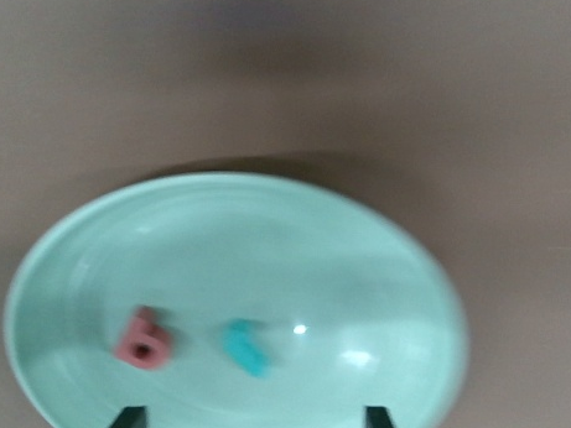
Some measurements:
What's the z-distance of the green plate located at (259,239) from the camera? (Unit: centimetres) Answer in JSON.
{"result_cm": 20.4}
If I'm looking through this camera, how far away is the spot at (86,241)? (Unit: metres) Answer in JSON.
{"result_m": 0.200}
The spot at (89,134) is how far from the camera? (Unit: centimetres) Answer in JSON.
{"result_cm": 18.7}
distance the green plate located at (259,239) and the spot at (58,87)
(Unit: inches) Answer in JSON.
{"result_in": 3.8}
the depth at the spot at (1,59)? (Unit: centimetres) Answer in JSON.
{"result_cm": 17.4}
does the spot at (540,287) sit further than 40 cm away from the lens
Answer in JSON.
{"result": false}
